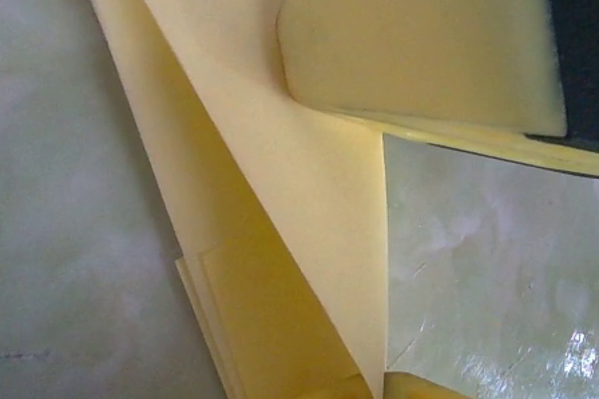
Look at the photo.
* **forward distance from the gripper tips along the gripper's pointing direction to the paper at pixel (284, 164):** 0.7 cm
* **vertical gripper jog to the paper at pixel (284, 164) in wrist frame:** Up by 3.7 cm
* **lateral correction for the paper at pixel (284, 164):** Left
